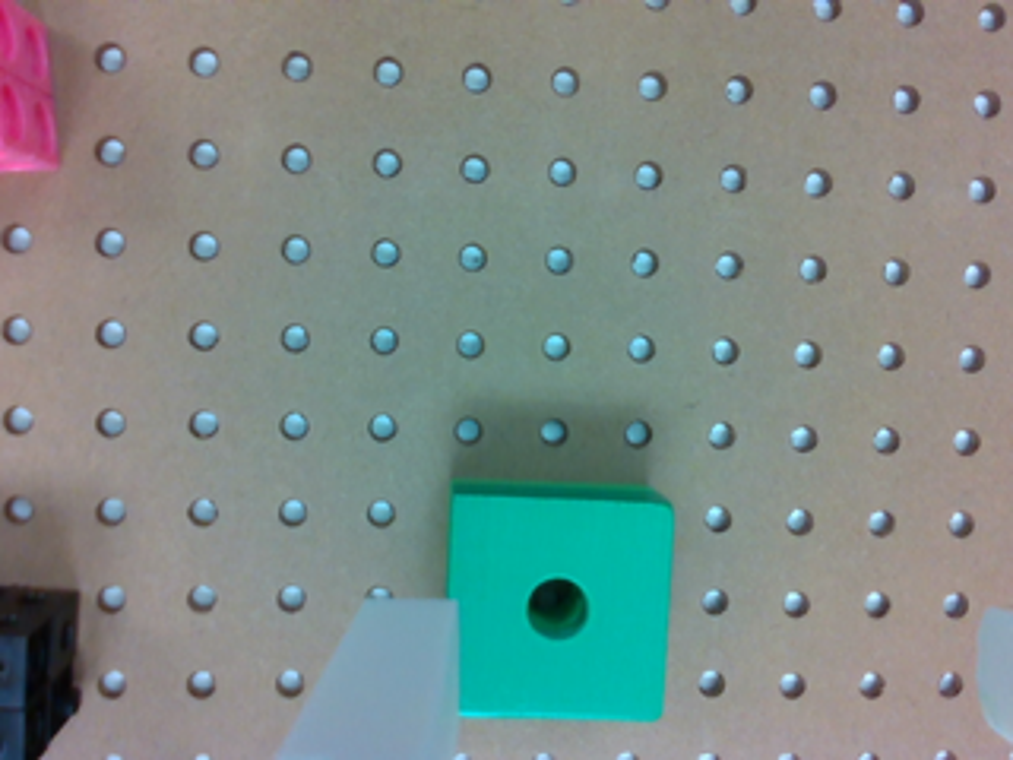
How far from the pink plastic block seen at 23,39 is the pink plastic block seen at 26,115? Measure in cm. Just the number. 2.0
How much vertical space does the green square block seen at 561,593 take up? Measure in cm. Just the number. 3.1
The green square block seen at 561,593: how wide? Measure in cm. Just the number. 5.8
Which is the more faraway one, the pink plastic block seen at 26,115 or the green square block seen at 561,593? green square block
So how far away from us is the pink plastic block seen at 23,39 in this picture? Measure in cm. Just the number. 25.1
